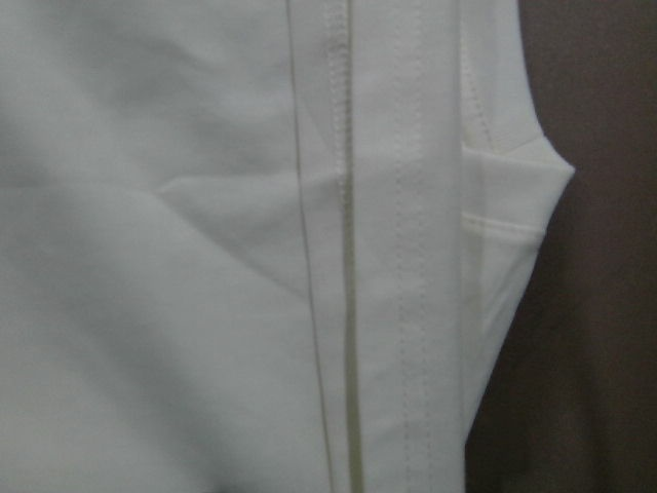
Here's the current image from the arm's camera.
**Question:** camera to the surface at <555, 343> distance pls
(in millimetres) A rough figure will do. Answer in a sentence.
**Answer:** In camera coordinates, the surface at <555, 343> has a depth of 153 mm.

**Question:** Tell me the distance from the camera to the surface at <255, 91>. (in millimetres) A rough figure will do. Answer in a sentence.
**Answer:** The estimated depth of the surface at <255, 91> from the camera is 151 mm.

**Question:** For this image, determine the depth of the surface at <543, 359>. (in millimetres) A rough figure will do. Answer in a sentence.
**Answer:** From the viewpoint of this photo, the surface at <543, 359> is 153 mm away.

